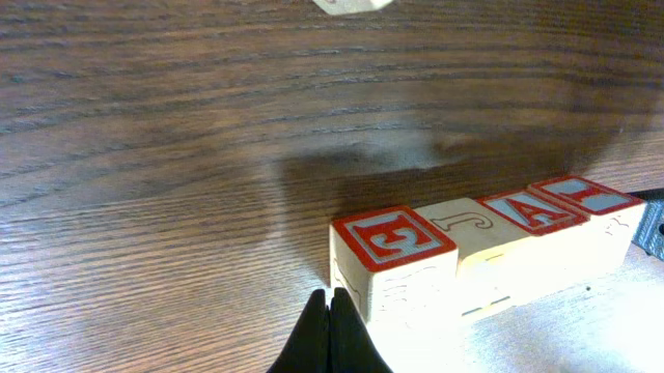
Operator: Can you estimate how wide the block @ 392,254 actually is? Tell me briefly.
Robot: I'd say 4.0 centimetres.
